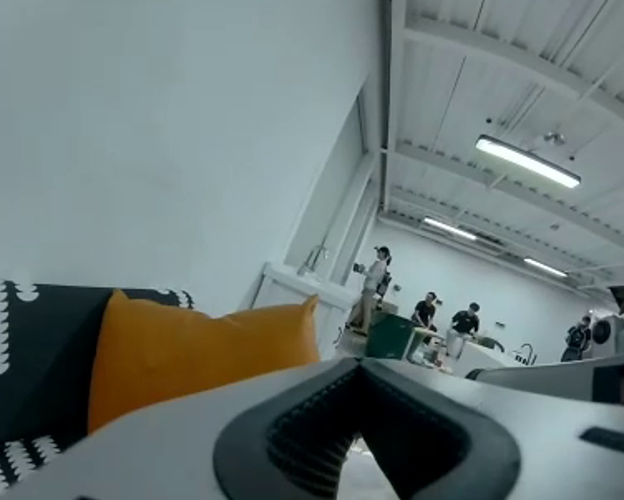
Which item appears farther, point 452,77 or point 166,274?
point 452,77

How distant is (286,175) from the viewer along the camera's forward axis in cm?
122.0

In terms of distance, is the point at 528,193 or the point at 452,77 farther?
the point at 528,193

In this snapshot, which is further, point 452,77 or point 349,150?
point 349,150

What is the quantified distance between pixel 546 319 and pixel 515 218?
7.394 feet

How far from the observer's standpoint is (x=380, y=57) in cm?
173.1

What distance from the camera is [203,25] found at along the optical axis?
0.488 meters

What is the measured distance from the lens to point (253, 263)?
124.7 centimetres

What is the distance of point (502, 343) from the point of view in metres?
3.708

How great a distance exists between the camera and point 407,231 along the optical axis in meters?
4.328

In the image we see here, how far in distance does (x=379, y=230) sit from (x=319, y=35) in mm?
3783

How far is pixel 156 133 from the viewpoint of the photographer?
0.546m

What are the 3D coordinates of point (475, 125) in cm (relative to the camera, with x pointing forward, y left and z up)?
(210.1, -169.3, 133.2)

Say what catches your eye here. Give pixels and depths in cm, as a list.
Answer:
- cushion (201,341): 46.7 cm

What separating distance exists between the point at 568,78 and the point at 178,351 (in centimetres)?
247.8

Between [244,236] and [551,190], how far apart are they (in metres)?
3.633

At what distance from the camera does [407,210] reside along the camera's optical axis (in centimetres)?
426.3

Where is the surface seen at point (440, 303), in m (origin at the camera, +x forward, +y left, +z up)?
(4.061, -2.280, -0.988)
